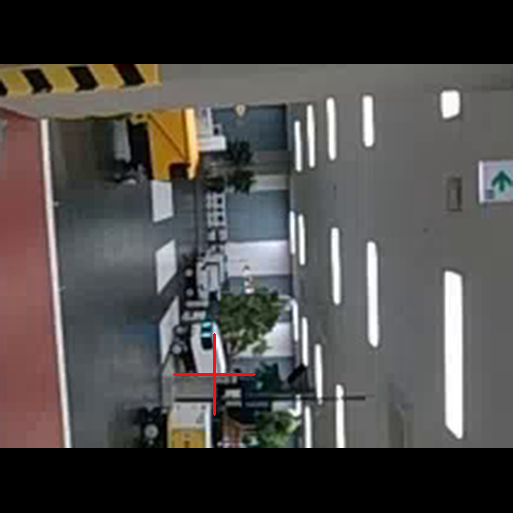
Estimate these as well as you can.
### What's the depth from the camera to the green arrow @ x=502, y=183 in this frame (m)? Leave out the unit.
3.01

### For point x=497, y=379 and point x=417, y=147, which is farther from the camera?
point x=417, y=147

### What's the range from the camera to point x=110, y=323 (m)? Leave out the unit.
4.36

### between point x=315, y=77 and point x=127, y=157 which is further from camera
point x=127, y=157

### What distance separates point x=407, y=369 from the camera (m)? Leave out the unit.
5.45

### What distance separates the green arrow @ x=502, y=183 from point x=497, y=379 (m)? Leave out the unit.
1.31

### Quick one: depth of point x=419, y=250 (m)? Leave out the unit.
4.91

